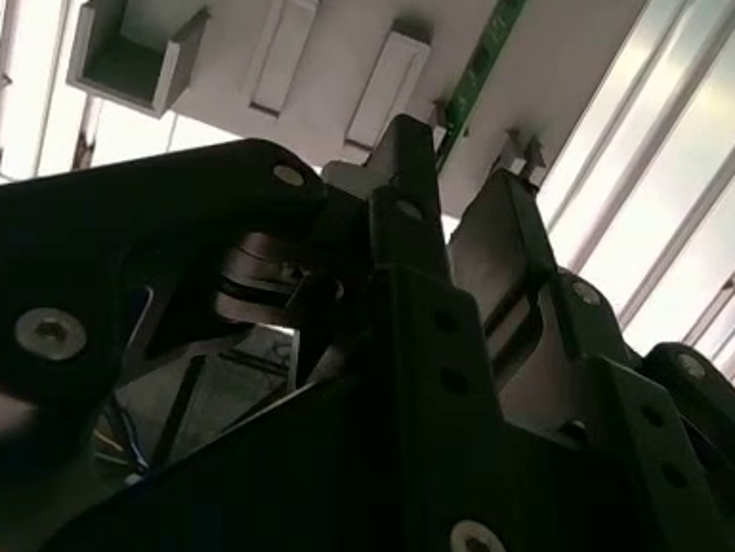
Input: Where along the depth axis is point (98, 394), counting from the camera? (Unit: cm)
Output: 7 centimetres
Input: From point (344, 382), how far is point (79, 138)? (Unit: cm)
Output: 30 centimetres
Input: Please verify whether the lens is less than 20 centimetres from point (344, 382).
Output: Yes
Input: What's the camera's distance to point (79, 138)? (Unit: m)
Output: 0.35 metres
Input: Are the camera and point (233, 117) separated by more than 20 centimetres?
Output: Yes
